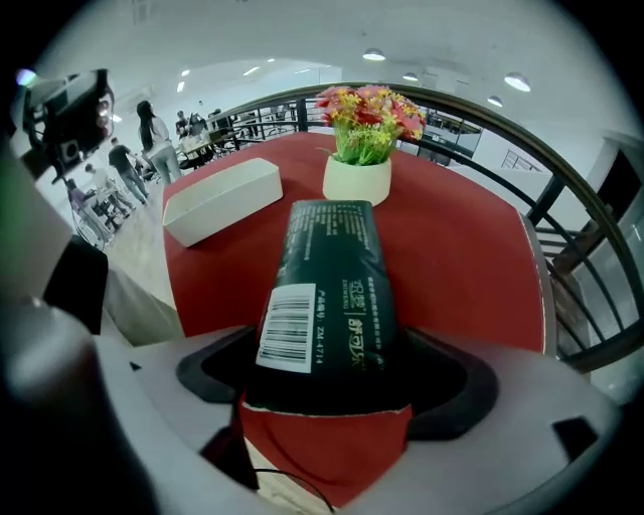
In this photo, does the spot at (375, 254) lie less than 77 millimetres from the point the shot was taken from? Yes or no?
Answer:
No
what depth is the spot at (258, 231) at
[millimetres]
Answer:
237
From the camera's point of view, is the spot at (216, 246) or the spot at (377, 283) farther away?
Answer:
spot at (216, 246)
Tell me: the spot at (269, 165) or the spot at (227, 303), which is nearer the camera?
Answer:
spot at (227, 303)
